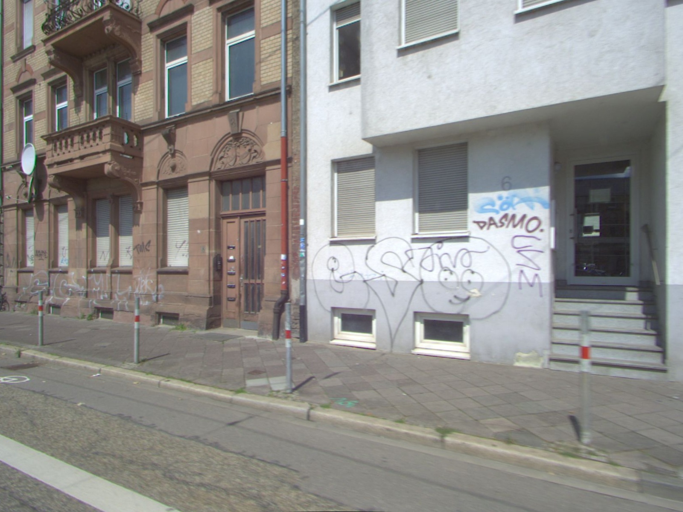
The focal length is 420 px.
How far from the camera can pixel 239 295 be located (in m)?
9.43

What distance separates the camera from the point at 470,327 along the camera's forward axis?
6.59 m

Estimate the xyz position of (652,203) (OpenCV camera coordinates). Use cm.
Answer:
(496, -80, 676)

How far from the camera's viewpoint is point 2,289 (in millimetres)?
14671

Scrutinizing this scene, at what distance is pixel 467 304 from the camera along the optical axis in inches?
257

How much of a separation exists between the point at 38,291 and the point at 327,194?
11.1 meters

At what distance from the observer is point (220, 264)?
961 centimetres

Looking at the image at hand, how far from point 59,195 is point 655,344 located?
15.2 meters

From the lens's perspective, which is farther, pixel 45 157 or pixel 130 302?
pixel 45 157

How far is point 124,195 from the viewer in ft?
38.0

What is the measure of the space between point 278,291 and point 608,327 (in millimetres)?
5677

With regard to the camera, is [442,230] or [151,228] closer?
[442,230]

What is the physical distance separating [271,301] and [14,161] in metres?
12.1

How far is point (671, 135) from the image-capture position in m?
5.33

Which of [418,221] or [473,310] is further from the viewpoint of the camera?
[418,221]

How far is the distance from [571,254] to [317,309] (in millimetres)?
4719

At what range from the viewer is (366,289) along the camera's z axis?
24.5ft

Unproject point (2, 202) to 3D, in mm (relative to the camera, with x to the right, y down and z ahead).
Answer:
(-11936, -1799, 14636)

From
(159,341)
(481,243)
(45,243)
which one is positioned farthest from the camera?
(45,243)

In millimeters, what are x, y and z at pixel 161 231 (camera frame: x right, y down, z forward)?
(-4532, -603, 10482)

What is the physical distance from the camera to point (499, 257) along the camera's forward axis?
635 cm

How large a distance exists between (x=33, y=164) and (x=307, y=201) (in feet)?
34.6

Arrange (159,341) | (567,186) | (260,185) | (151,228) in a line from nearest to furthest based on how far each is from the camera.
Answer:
(567,186), (159,341), (260,185), (151,228)
